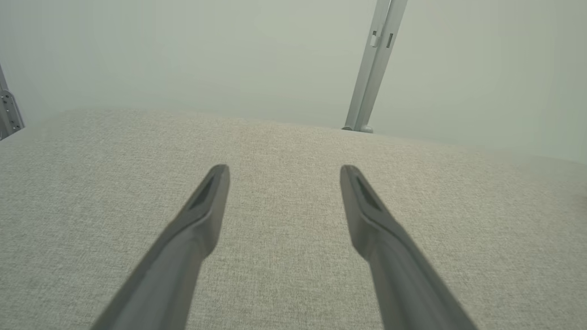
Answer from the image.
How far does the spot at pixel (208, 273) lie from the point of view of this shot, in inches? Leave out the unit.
8.0

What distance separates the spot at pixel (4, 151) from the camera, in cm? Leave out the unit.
27.7

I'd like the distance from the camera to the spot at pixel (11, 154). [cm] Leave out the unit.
27.4

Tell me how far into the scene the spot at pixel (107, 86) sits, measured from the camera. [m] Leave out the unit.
0.653

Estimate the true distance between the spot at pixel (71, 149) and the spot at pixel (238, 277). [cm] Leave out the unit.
25.1

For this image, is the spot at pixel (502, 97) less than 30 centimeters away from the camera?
no

